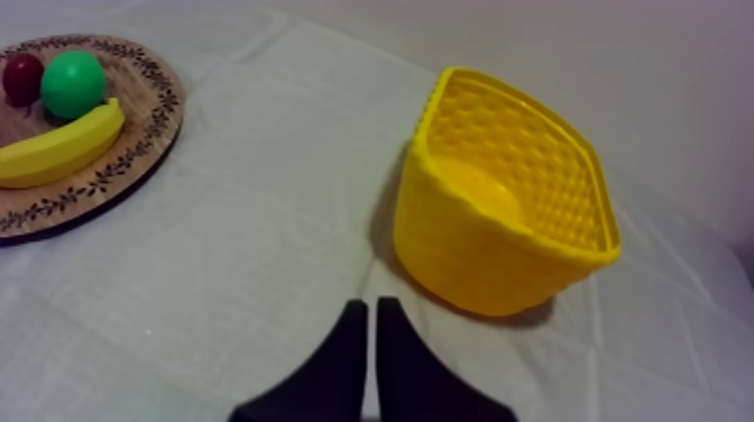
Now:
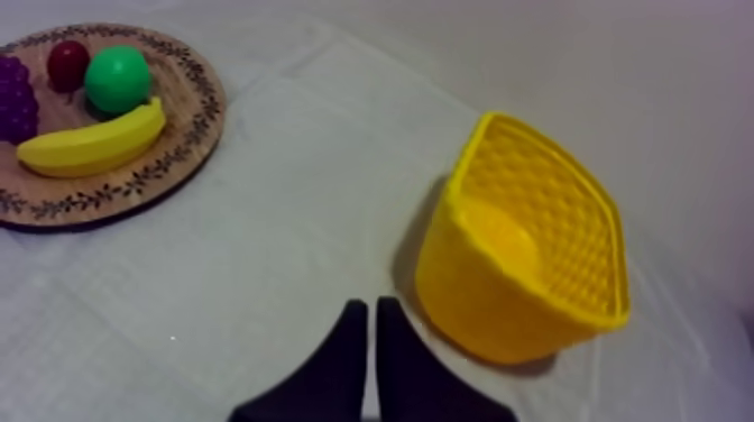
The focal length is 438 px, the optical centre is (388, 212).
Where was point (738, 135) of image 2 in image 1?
[707, 68]
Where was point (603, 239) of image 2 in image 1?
[583, 181]
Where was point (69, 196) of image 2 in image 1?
[33, 205]
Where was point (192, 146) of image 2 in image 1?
[153, 139]
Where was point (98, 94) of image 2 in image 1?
[54, 102]
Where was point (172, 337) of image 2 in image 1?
[149, 330]
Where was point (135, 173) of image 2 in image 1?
[97, 172]
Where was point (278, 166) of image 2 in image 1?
[242, 149]
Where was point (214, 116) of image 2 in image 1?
[173, 108]
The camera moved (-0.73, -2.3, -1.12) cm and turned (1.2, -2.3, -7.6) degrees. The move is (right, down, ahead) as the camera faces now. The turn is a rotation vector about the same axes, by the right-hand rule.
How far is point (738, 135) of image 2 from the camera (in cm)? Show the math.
Match in image 1: (707, 68)
Lens distortion: too large to triangulate
Depth ≈ 52.3 cm
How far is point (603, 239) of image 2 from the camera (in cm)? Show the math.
Match in image 1: (583, 181)
Lens distortion: too large to triangulate
Depth ≈ 40.6 cm
